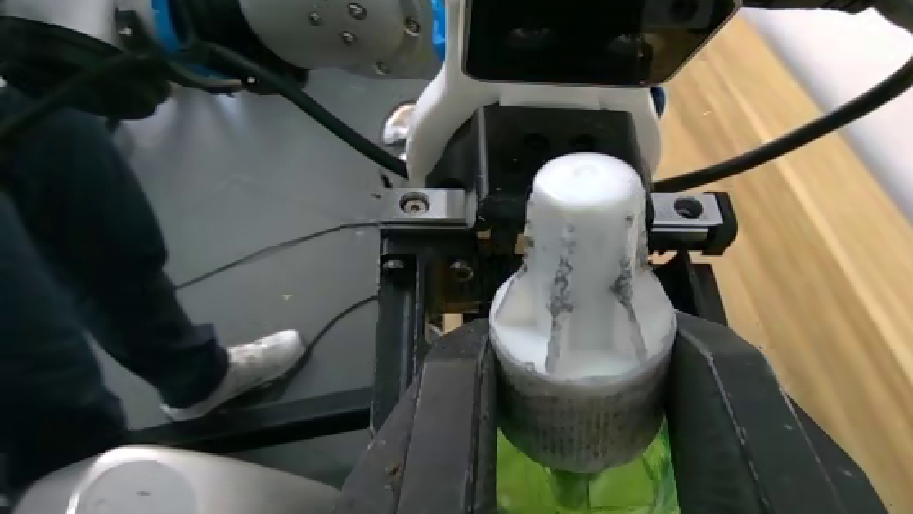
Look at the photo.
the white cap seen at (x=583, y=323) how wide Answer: 25 mm
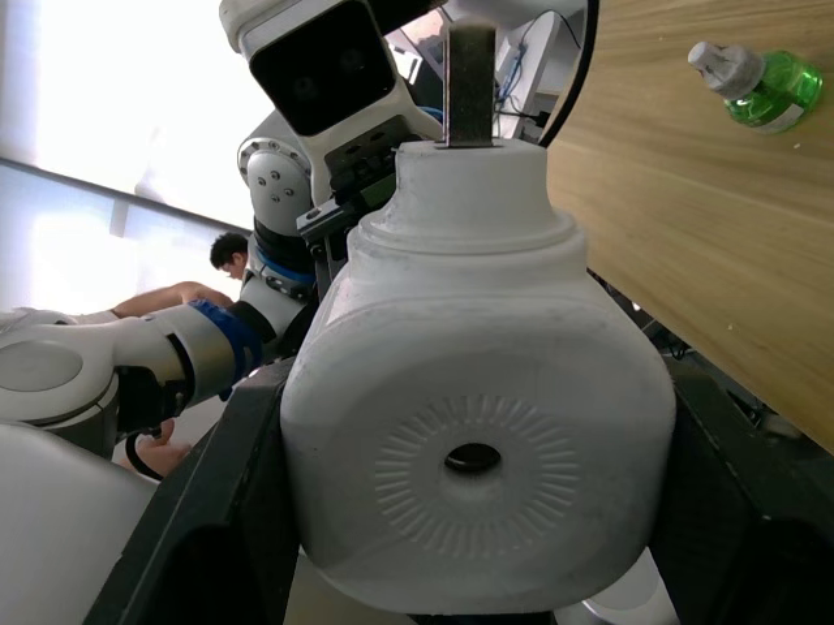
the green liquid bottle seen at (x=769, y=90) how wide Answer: 41 mm
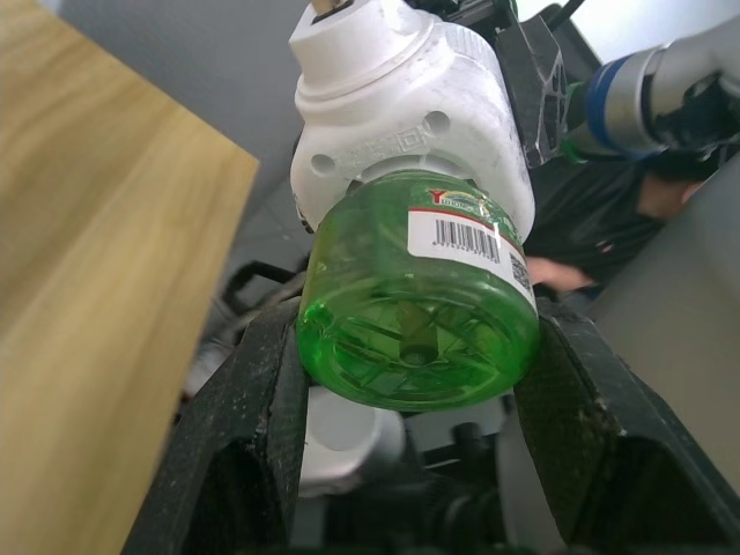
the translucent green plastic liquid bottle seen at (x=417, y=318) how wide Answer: 39 mm
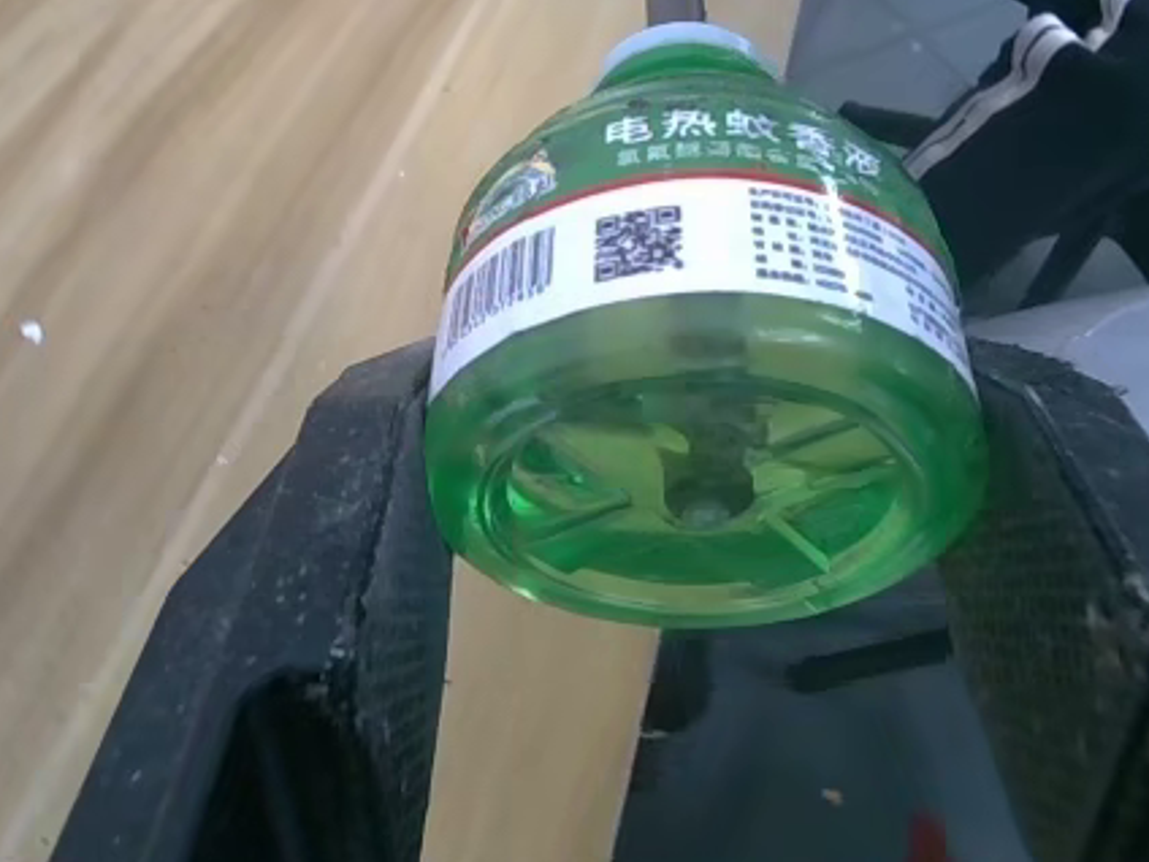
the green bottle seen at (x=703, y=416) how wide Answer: 47 mm
